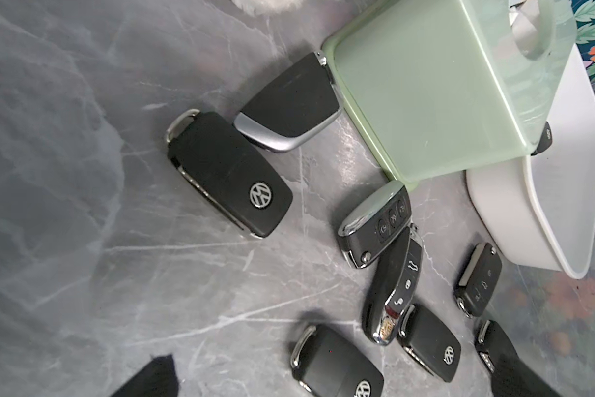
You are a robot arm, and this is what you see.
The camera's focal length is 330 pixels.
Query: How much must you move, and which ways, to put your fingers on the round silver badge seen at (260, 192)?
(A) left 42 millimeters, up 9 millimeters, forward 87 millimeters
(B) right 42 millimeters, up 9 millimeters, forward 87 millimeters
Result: (A) left 42 millimeters, up 9 millimeters, forward 87 millimeters
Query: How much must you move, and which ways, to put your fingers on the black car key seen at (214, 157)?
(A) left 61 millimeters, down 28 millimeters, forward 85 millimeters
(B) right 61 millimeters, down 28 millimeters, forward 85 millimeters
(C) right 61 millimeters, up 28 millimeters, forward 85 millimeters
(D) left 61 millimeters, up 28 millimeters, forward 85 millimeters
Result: (D) left 61 millimeters, up 28 millimeters, forward 85 millimeters
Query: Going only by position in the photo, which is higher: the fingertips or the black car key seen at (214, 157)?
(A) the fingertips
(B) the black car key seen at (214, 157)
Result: (B) the black car key seen at (214, 157)
